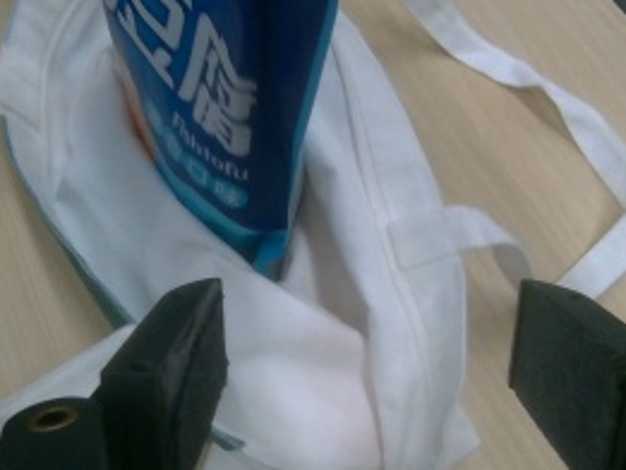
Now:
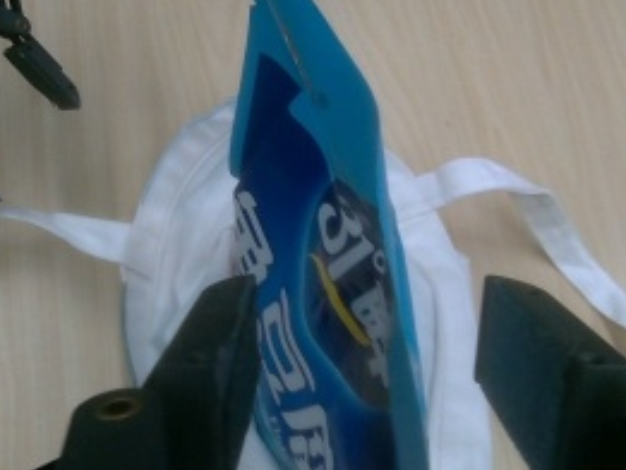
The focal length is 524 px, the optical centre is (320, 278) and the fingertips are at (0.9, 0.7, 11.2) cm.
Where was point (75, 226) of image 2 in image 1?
out of view
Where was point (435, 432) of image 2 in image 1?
[368, 168]
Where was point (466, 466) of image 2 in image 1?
[410, 191]
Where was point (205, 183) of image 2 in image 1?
[77, 29]
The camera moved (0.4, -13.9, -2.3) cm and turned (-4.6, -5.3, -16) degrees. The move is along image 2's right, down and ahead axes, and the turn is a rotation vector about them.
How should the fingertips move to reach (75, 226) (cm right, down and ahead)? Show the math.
Same point in image 1: out of view, so can't triangulate
Depth by eye ≈ 28.5 cm
Right of the camera = (x - centre x) · depth / focal length = (75 - 320) · 28.5 / 524 = -13.3 cm
Down from the camera = (y - centre y) · depth / focal length = (226 - 278) · 28.5 / 524 = -2.8 cm
From the fingertips = (right, down, depth) - fingertips = (-13.3, -2.8, 28.5) - (0.9, 0.7, 11.2) = (-14.2, -3.5, 17.3) cm
Between the fingers? no
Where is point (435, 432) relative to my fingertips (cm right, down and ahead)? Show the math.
Same point in image 1: (368, 168)
Lens distortion: small
Corrected for the turn = (368, 168) rotated by (4.6, 5.3, 16) degrees = (454, 147)
Disparity in y = 147 - 432 = -285 px
Pixels from centre = 147 - 278 = -131 px
Depth = (focal length · move down - pixels from centre · move ahead) / disparity = (524 · (-13.9) - (-131) · (-2.3)) / (-285) = (-7283.6 - 301.3) / (-285) = -7584.9 / (-285) = 26.6 cm
Right of the camera = (x - centre x) · depth / focal length = (435 - 320) · 26.6 / 524 = 5.8 cm
Down from the camera = (y - centre y) · depth / focal length = (432 - 278) · 26.6 / 524 = 7.8 cm
From the fingertips = (right, down, depth) - fingertips = (5.8, 7.8, 26.6) - (0.9, 0.7, 11.2) = (4.9, 7.1, 15.4) cm
Between the fingers? no
